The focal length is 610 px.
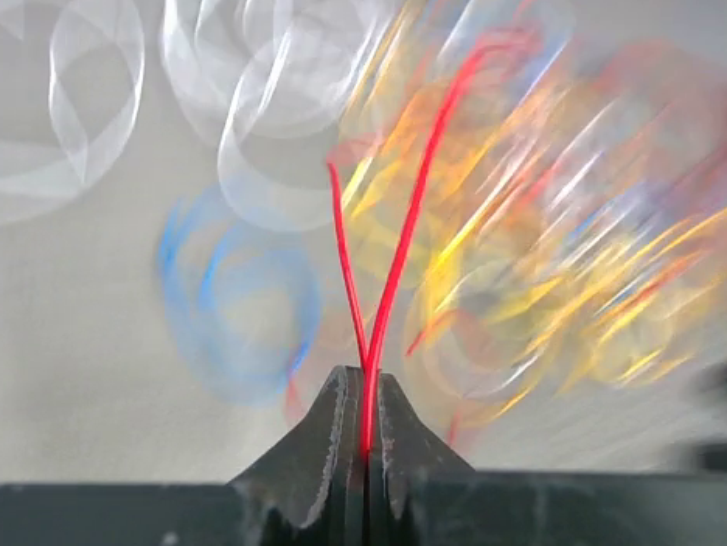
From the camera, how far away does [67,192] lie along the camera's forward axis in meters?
0.33

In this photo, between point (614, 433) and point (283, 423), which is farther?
point (614, 433)

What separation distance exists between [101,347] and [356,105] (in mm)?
210

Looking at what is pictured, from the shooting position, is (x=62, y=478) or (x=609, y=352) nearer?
(x=62, y=478)

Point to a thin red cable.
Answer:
[415, 198]

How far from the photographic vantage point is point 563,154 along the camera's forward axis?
439 mm

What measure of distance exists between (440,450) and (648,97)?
468 millimetres

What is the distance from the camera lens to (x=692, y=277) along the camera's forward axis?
0.46 meters

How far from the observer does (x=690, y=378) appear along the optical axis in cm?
44.0

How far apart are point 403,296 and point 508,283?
0.08m

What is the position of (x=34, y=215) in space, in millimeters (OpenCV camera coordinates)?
(-172, -30, 323)

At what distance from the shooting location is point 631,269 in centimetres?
43.9

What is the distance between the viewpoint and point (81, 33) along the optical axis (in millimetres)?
349

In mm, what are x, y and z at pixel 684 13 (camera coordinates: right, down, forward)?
(265, -214, 506)

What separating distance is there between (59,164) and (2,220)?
4.1 cm

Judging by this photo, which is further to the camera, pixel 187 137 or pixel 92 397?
pixel 187 137

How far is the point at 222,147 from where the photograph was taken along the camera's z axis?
362 millimetres

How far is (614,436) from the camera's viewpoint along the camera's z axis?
41.1 cm
